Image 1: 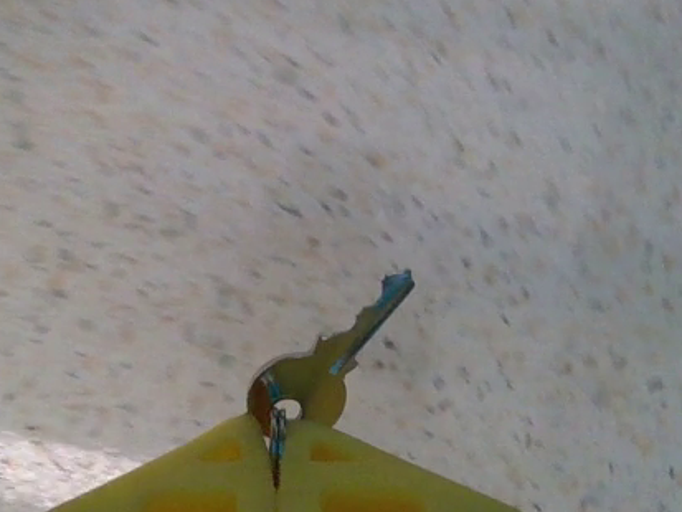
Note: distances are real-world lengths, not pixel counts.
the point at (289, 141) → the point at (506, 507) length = 9.8 centimeters
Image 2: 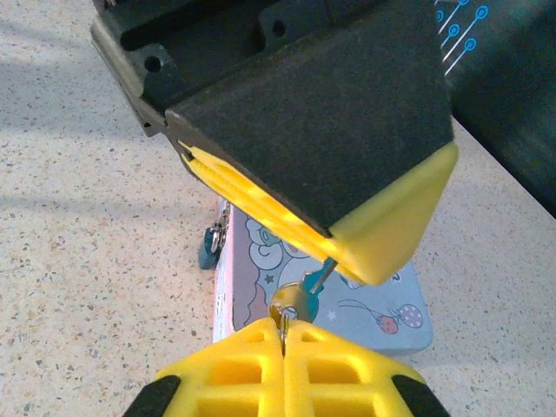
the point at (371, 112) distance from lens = 6.8 centimeters
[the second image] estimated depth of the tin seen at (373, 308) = 20.8 centimeters
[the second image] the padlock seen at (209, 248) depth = 24.8 centimeters
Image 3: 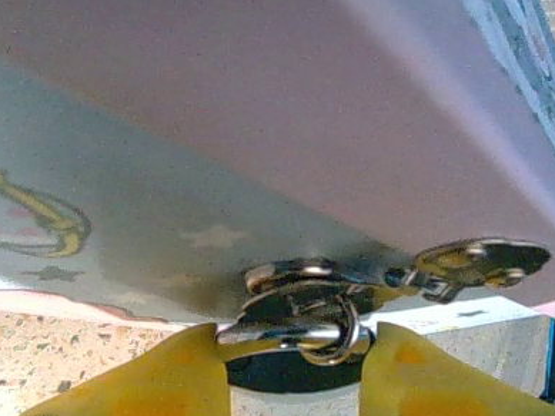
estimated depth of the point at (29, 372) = 14.1 centimeters
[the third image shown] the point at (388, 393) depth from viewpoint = 7.2 centimeters
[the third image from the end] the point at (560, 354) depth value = 15.5 centimeters
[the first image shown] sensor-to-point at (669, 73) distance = 15.0 centimeters
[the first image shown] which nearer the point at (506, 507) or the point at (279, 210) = the point at (506, 507)
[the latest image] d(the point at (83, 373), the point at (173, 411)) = 9.5 centimeters
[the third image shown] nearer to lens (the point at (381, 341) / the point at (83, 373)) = the point at (381, 341)
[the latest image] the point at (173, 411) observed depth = 6.9 centimeters
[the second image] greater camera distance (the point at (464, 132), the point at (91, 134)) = the point at (464, 132)
